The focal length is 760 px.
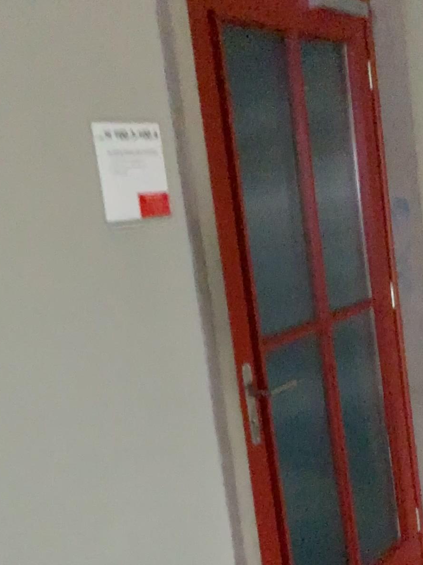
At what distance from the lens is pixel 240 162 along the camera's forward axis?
6.76 feet

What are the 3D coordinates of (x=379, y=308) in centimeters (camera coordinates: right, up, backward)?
(61, -9, -278)

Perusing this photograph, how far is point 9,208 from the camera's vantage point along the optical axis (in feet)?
4.60

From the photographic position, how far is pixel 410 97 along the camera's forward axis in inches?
112

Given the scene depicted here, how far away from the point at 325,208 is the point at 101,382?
119 cm

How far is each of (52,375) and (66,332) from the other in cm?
9

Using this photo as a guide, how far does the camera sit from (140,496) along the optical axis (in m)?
1.63

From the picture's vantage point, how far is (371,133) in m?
2.74

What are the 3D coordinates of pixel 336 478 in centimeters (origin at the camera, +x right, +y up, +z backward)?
(44, -68, -263)

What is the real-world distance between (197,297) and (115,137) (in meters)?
0.42

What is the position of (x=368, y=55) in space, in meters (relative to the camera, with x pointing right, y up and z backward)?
(0.55, 0.80, -2.75)

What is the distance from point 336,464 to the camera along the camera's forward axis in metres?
2.62

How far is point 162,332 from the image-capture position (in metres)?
1.72

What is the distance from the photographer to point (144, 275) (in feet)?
5.50

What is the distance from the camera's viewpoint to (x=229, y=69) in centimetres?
207

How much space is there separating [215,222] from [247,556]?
0.84 metres
